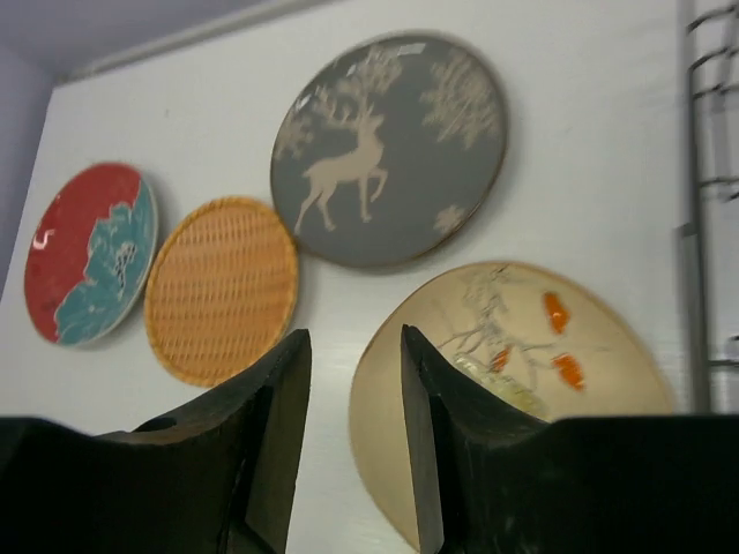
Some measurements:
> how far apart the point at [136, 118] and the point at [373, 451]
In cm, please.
49.6
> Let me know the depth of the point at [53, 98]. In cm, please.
65.6
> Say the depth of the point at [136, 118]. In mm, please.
559
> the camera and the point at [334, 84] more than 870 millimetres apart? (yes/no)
No.
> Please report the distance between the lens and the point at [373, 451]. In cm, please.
31.8
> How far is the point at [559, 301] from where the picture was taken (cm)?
29.1
